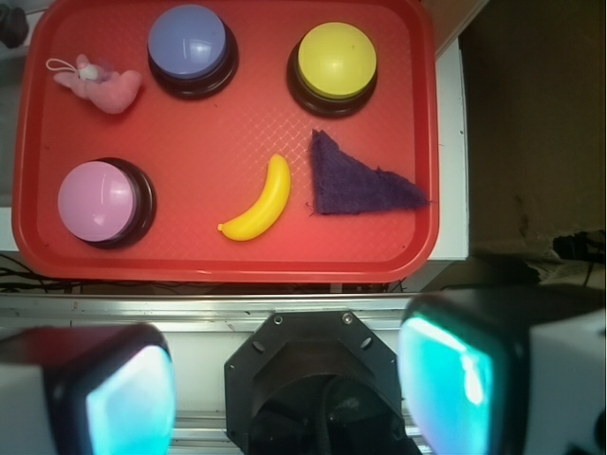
Determine the distance from the plush at pixel (101,85) to the surface at (206,401). Roughly is fine.
Answer:
around 304 mm
In this picture, how far from the camera is the plush at pixel (101,85)? Roughly is fine.
Answer:
around 273 mm
How far from the camera would you say the surface at (82,119) is? Roughly is fine.
Answer:
around 291 mm
Please report the distance between the lens and the surface at (186,224). Roughly is fine.
Answer:
around 285 mm
